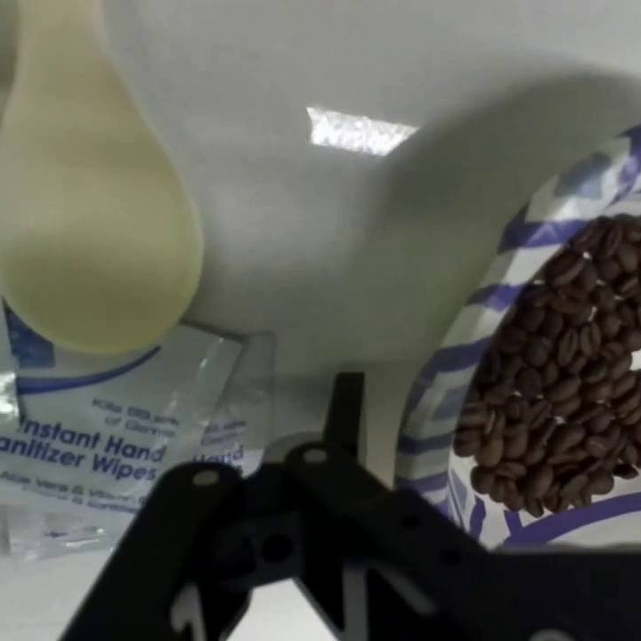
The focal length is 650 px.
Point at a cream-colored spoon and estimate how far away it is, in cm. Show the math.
Pixel: (92, 225)
Opposite edges: (15, 72), (141, 347)
Size in the image = √((141 - 15)² + (347 - 72)²) = 302 px
True size ≈ 5.1 cm
Depth = focal length · true size / size in the image = 650 · 5.1 / 302 = 11.0 cm
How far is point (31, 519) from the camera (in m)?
0.14
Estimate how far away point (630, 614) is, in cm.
8.4
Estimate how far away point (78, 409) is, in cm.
13.5
